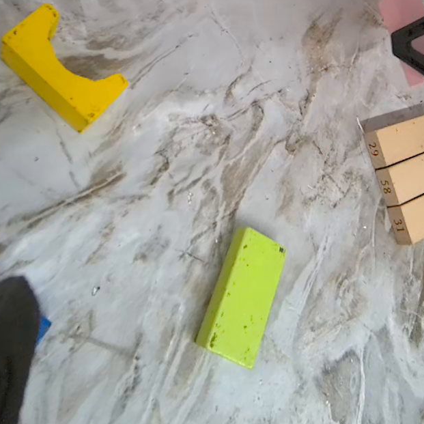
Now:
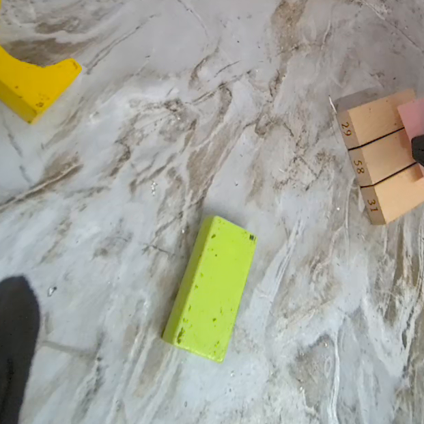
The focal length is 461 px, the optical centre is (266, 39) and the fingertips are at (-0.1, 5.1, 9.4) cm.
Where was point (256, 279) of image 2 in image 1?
[285, 291]
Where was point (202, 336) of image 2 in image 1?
[233, 343]
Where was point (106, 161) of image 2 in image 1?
[147, 171]
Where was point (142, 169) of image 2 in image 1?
[179, 180]
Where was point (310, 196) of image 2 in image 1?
[337, 214]
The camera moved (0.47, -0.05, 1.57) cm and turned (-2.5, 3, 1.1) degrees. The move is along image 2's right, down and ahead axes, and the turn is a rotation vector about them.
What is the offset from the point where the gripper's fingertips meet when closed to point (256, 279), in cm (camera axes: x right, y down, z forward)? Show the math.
Match in image 1: (285, 291)
Lens distortion: small, but non-square pixels can throw off triangulation
Depth by eye ≈ 27.0 cm
Right of the camera ≈ -0.6 cm
Down from the camera ≈ 13.1 cm
Offset = (right, down, depth) − fingertips = (-0.6, 13.1, 27.0) − (-0.1, 5.1, 9.4) = (-0.5, 8.0, 17.6) cm
Between the fingers? no
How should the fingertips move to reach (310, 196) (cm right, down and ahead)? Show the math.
Match in image 1: (337, 214)
Lens distortion: small
Without the rotation = (337, 214) rotated by (2.5, -3, -1.1) degrees = (315, 189)
Shift in y = 189 − 196 = -7 px, too small to triangulate
Depth by eye ≈ 30.7 cm
Right of the camera ≈ 2.9 cm
Down from the camera ≈ 9.8 cm
Offset = (right, down, depth) − fingertips = (2.9, 9.8, 30.7) − (-0.1, 5.1, 9.4) = (3.0, 4.7, 21.3) cm
Between the fingers? no
